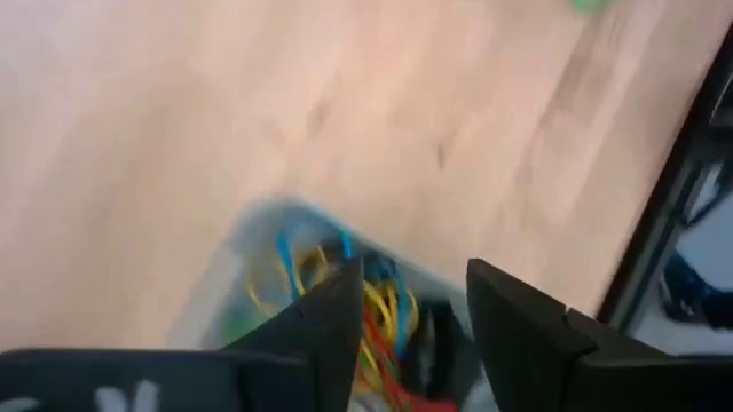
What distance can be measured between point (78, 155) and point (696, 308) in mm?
433

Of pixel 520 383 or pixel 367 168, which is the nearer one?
pixel 520 383

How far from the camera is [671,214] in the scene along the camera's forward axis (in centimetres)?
25.7

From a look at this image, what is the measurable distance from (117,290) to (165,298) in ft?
0.10

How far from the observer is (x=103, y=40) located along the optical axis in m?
0.25

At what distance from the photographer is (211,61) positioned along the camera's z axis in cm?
25.1

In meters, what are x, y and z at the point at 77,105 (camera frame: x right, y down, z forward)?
(-0.196, -0.070, 0.246)

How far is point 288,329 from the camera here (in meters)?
0.06

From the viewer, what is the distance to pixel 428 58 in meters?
0.26

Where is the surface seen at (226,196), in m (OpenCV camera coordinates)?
(-0.096, -0.009, 0.247)

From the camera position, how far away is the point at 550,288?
0.25 metres

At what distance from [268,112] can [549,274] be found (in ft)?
0.72

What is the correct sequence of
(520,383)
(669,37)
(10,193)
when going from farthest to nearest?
(669,37)
(10,193)
(520,383)

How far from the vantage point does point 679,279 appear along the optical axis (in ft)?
0.83

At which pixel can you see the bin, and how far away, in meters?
[246, 247], 0.246 meters

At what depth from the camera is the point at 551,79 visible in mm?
260

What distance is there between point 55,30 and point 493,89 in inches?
11.82

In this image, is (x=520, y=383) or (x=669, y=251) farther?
(x=669, y=251)
